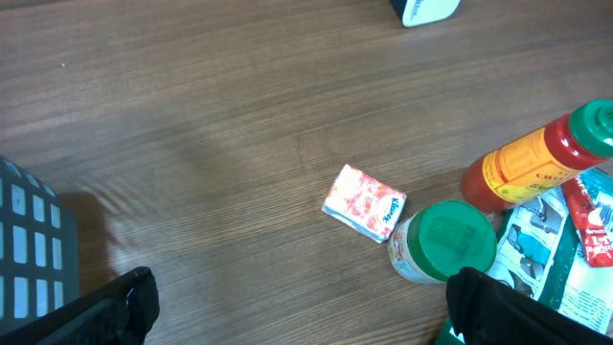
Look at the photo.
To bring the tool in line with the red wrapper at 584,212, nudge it right.
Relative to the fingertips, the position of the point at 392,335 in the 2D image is lower.
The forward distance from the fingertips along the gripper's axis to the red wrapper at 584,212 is 21 centimeters.
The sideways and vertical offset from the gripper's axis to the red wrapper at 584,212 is 30 centimeters right and 11 centimeters down.
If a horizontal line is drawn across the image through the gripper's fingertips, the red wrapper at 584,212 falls above it.
